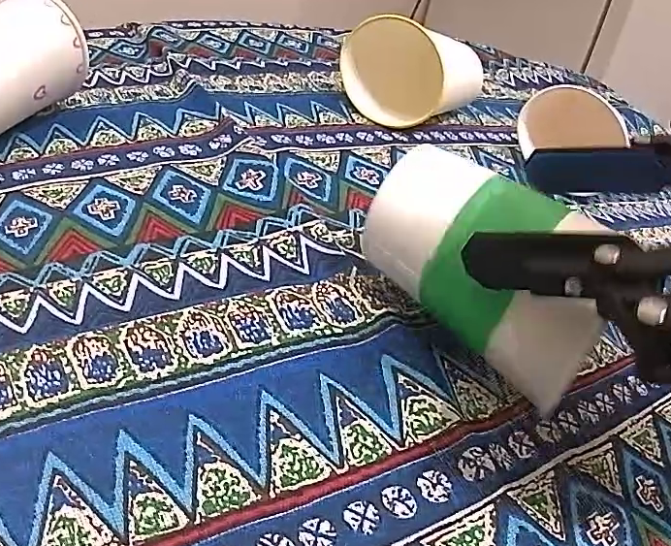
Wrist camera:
Input: Need the farther of the surface at (270, 311) and the surface at (68, 75) from the camera.
Output: The surface at (68, 75).
Input: Pick the nearer of the surface at (356, 301) and the surface at (518, 324).
Output: The surface at (518, 324).
Input: i need the depth for the surface at (450, 106)
Output: 37.8 centimetres.
Input: If I'm looking through this camera, how far away is the surface at (513, 333)?
Output: 18.3 centimetres.
Input: What's the range from the camera to the surface at (149, 466)?
Output: 15.5 centimetres.
Input: how far is it the surface at (518, 324) to the surface at (149, 466)
Output: 11.9 centimetres.
Input: Please give distance of the surface at (450, 106) from the surface at (513, 333).
Output: 23.4 centimetres.
